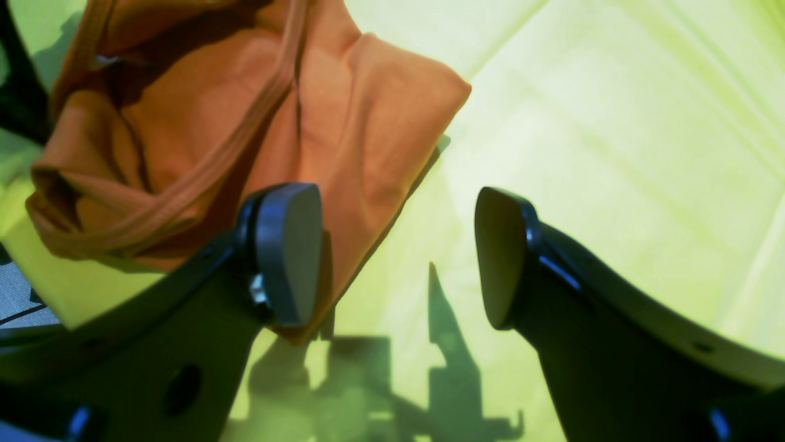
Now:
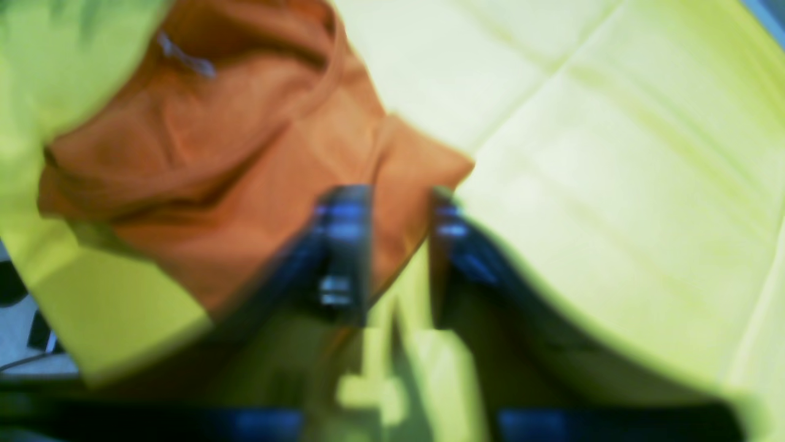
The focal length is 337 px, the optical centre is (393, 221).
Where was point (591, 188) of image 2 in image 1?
[599, 117]
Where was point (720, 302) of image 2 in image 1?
[723, 235]
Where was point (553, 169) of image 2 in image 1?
[559, 96]
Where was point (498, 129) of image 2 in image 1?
[500, 51]
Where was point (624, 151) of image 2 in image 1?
[637, 74]
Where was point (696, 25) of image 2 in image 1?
out of view
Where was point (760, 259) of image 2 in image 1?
[768, 191]
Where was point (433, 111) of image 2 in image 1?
[427, 29]
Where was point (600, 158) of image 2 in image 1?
[610, 83]
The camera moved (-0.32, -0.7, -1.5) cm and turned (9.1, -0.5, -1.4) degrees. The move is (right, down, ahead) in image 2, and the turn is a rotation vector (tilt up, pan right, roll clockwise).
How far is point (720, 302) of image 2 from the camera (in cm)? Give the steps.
Match in image 1: (723, 235)
Lens distortion: small
With the camera's turn undone = (723, 235) rotated by (-9.1, 0.5, 1.4) degrees = (735, 298)
Shift in x = 735 - 720 = 15 px
Pixels from centre = 735 - 393 = 342 px
Depth = (focal length * move right - pixels from centre * move ahead) / shift = (337 * (-0.32) - 342 * (-1.5)) / 15 = (-107.84 - (-513)) / 15 = 405.16 / 15 = 27.0 cm
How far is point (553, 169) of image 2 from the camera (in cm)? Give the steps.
Match in image 1: (559, 96)
Lens distortion: small
With the camera's turn undone = (559, 96) rotated by (-9.1, 0.5, 1.4) degrees = (558, 157)
Shift in y = 157 - 169 = -12 px
Pixels from centre = 157 - 221 = -64 px
Depth = (focal length * move down - pixels from centre * move ahead) / shift = (337 * (-0.7) - (-64) * (-1.5)) / (-12) = (-235.9 - 96) / (-12) = -331.9 / (-12) = 27.7 cm
